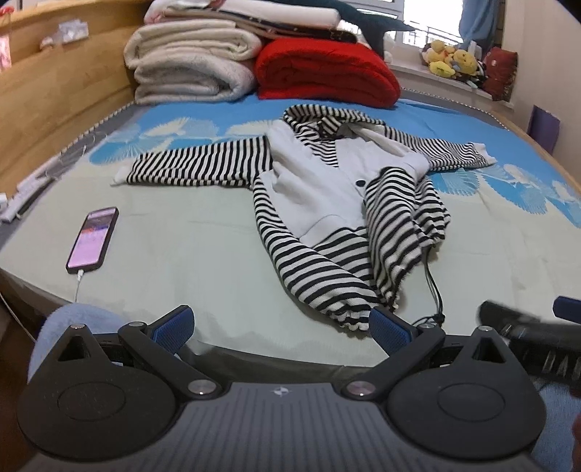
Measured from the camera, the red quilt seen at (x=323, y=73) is 89.3 cm away.
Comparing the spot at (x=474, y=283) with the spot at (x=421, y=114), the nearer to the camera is the spot at (x=474, y=283).
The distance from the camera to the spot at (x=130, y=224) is 45.4 cm.
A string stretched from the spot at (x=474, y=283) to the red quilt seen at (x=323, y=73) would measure 92.1 cm.
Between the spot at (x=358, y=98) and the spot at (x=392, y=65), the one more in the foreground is the spot at (x=358, y=98).
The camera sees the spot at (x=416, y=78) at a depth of 121.6 cm.
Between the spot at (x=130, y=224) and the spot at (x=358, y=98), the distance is 95.8 cm.
